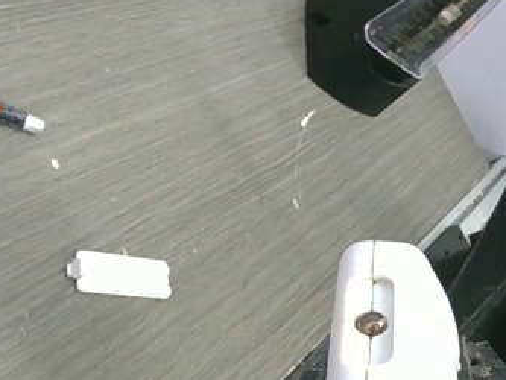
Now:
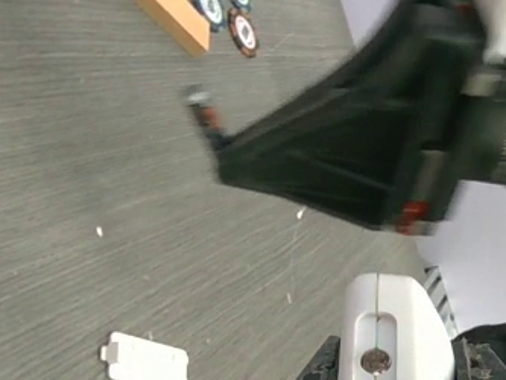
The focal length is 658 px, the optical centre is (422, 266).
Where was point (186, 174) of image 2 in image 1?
[153, 99]
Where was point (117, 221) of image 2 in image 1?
[75, 152]
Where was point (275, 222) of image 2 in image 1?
[272, 133]
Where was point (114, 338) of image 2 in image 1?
[80, 256]
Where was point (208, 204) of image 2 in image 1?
[184, 125]
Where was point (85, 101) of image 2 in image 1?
[26, 47]
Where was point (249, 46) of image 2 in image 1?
out of view
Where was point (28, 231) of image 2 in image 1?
out of view
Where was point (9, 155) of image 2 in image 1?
out of view
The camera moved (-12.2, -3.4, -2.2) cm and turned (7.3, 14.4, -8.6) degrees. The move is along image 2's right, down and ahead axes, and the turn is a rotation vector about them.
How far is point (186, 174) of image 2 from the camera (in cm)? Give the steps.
Same point in image 1: (153, 99)
Lens distortion: small
With the camera's turn undone = (153, 99) rotated by (-7.3, -14.4, 8.6) degrees = (-27, 113)
Disparity in x = -27 − 186 = -213 px
Pixels from centre = -27 − 422 = -449 px
Depth = (focal length × move right − pixels from centre × move ahead) / disparity = (658 × (-12.2) − (-449) × (-2.2)) / (-213) = (-8027.6 − 987.8) / (-213) = -9015.4 / (-213) = 42.3 cm
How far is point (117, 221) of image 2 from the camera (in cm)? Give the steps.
Same point in image 1: (75, 152)
Lens distortion: small
With the camera's turn undone = (75, 152) rotated by (-7.3, -14.4, 8.6) degrees = (-143, 152)
Disparity in x = -143 − 117 = -260 px
Pixels from centre = -143 − 422 = -565 px
Depth = (focal length × move right − pixels from centre × move ahead) / disparity = (658 × (-12.2) − (-565) × (-2.2)) / (-260) = (-8027.6 − 1243) / (-260) = -9270.6 / (-260) = 35.7 cm
